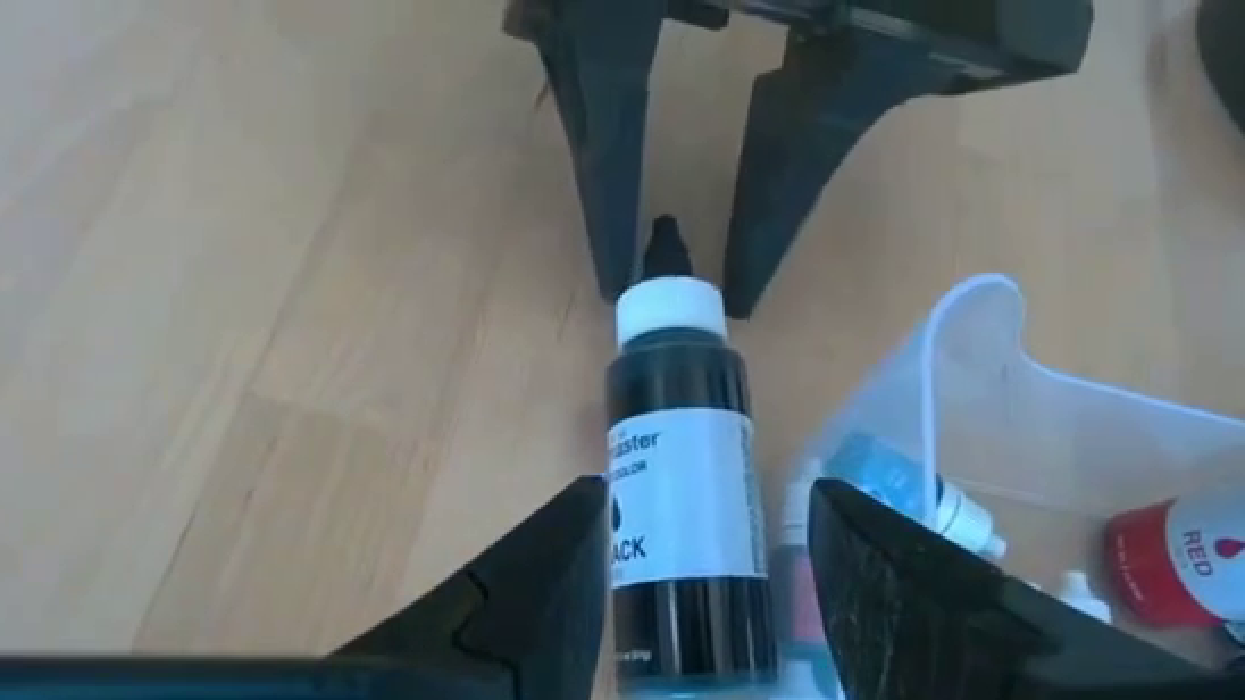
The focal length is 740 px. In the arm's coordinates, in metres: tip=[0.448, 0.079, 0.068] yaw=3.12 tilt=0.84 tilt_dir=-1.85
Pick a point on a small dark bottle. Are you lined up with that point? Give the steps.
Small dark bottle: at (689, 548)
Spot straight below the gripper: (632, 594)
Gap right in the image ≈ 0.011 m
Gap up in the image ≈ 0.009 m
Image right, in the arm's axes = (cos(yaw), sin(yaw)) = (cos(3.12), sin(3.12)) = (-1.000, 0.022)
Image up, in the arm's axes = (-sin(yaw), cos(yaw)) = (-0.022, -1.000)
Move = gap right × image right + gap up × image up = 0.011 × (-1.000, 0.022) + 0.009 × (-0.022, -1.000) = (-0.011, -0.009) m
New position = tip + move = (0.448, 0.079) + (-0.011, -0.009) = (0.437, 0.070) m
Length of the move = √((-0.011)² + (-0.009)²) = 0.014 m
Lined up (within 0.02 m)? 0.014 < 0.02, so yes
